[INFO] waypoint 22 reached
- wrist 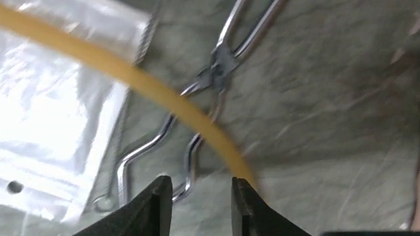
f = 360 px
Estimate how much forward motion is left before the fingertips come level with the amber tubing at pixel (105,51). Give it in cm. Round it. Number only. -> 3
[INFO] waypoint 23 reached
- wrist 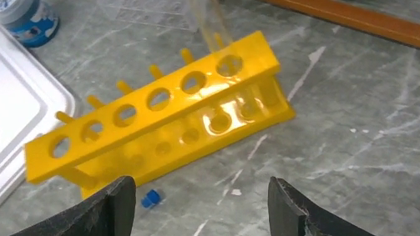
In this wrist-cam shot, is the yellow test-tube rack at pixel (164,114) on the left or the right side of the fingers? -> left
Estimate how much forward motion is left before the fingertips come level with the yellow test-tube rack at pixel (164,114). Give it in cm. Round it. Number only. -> 12
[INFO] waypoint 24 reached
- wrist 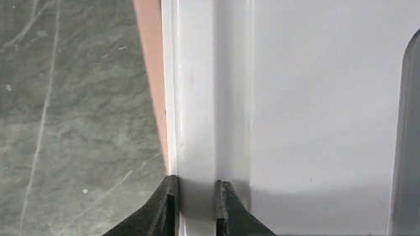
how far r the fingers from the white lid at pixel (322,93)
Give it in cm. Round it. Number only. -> 6
